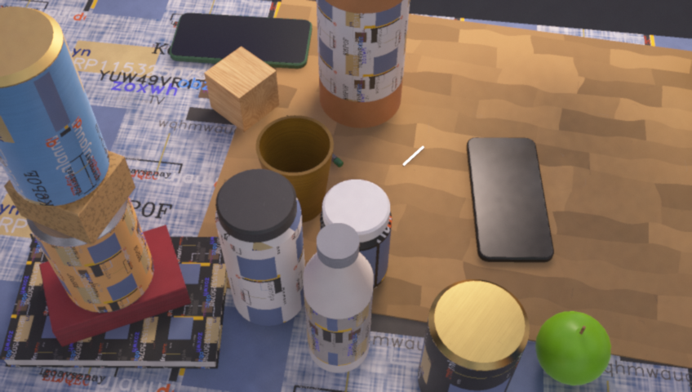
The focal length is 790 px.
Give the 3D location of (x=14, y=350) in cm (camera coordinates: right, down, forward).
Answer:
(-27.8, 13.0, 66.4)

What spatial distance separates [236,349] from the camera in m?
0.684

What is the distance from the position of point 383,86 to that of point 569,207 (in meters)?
0.216

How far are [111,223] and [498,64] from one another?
1.602ft

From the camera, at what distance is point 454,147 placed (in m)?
0.814

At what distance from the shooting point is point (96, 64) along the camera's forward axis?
88.5cm

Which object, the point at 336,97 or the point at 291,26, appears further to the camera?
the point at 291,26

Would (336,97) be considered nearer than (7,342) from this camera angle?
No

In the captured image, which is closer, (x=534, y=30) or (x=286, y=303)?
(x=286, y=303)

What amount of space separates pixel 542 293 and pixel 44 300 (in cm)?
44.1

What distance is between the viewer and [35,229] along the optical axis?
57.1 centimetres

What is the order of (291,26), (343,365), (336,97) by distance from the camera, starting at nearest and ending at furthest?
(343,365)
(336,97)
(291,26)

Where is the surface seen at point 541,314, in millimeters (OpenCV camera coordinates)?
(173, 105, 703)

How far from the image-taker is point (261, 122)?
83.3 cm

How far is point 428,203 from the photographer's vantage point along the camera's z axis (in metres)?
0.773

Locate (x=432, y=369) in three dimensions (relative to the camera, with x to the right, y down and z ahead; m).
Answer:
(0.066, 0.132, 0.603)

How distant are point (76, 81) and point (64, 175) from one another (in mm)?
65

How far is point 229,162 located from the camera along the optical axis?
2.631 ft

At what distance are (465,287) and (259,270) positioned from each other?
0.158 meters

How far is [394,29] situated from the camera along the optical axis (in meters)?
0.733

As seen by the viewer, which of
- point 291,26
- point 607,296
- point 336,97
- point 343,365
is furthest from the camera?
point 291,26

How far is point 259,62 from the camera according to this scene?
31.97 inches
